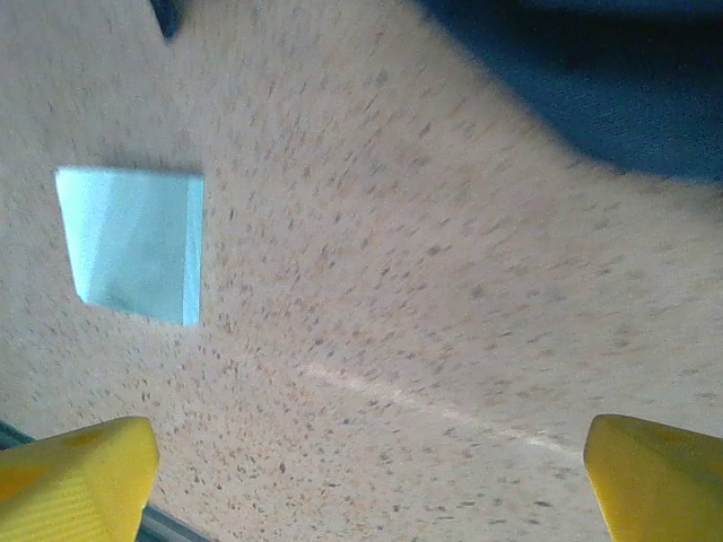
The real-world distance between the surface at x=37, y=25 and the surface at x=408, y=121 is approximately 9.6 in.
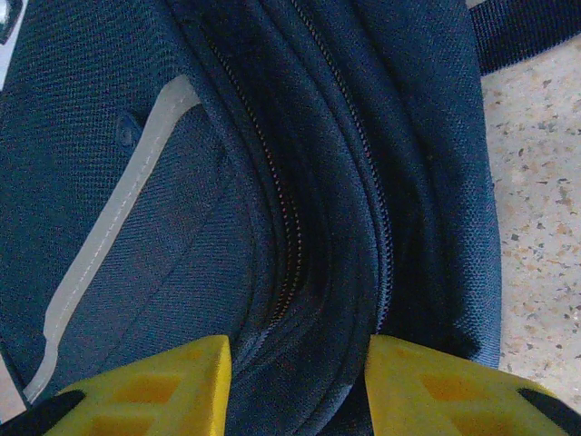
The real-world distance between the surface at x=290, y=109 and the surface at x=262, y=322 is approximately 2.1 in.
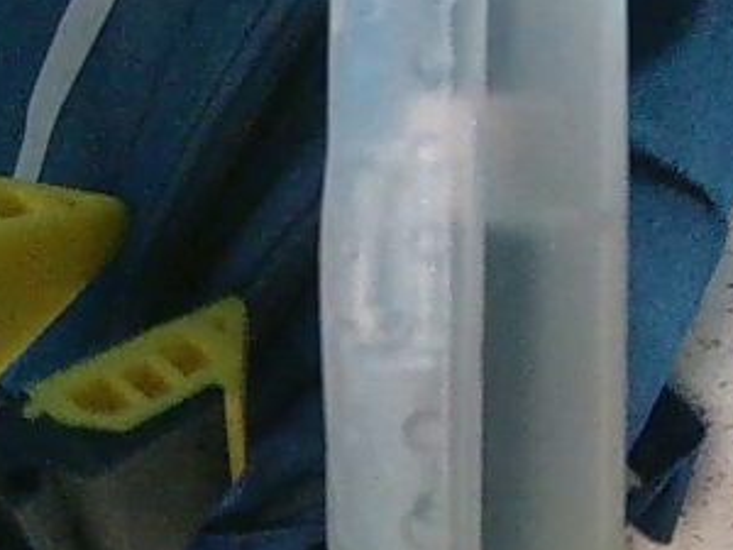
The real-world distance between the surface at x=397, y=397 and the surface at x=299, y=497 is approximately 7.2 in.
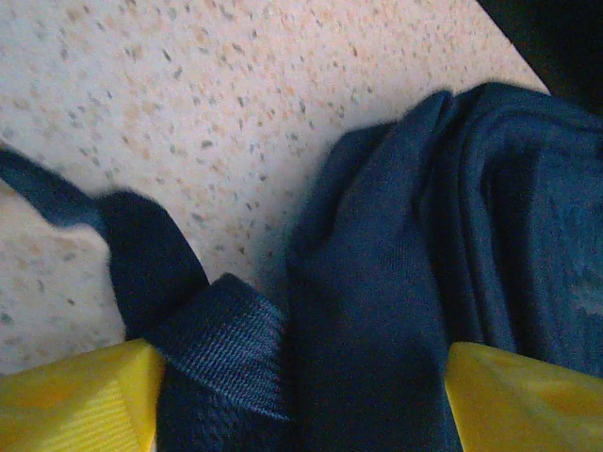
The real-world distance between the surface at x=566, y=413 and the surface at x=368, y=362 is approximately 1.8 in.
